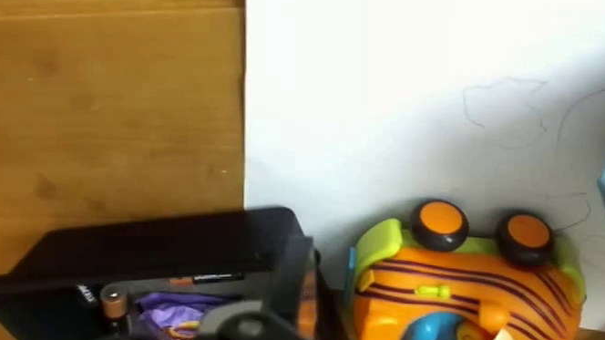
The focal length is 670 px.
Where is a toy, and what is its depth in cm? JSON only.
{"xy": [466, 301], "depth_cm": 31.2}
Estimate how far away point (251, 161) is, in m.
0.327
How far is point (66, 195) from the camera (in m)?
0.353
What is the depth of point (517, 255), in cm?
31.7
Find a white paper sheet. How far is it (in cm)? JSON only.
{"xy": [459, 68], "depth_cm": 28.2}
